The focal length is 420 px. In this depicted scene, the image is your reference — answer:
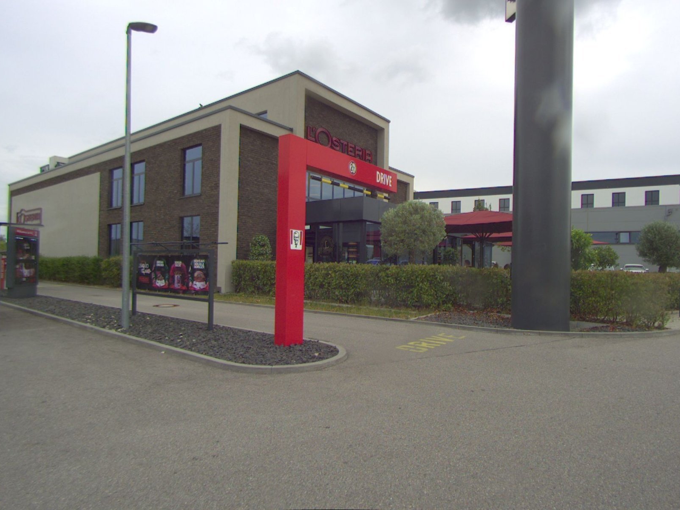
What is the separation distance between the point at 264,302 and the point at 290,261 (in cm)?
625

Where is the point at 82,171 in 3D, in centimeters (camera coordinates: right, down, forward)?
(-1525, -472, 2466)

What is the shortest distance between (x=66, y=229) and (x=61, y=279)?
4525 mm

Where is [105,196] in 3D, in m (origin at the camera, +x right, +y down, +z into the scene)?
(-12.81, -3.04, 22.74)

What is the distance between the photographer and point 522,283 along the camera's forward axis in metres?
9.37

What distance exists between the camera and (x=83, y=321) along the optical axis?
8.22m

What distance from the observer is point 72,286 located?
18977mm

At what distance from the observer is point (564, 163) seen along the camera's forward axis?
9192mm

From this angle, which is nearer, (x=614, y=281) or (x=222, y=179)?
(x=614, y=281)

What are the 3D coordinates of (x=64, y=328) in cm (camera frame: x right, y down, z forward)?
(-522, 135, 787)

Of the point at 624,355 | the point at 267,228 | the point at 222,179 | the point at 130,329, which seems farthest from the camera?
the point at 267,228

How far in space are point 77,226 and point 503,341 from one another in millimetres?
25752

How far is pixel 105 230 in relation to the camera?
74.4 ft

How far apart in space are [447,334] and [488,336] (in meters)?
0.72

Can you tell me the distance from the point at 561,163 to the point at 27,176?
35630mm

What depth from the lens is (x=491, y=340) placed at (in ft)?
24.2

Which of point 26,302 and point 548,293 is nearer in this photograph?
point 548,293

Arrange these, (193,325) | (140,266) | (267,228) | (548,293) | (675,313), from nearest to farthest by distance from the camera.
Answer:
(193,325) → (548,293) → (140,266) → (675,313) → (267,228)

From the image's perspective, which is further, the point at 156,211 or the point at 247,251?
the point at 156,211

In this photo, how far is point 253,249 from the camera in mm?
16552

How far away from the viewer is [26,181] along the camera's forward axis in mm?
30919

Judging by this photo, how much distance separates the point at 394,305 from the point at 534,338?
438 cm

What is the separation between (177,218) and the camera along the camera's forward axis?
60.2ft
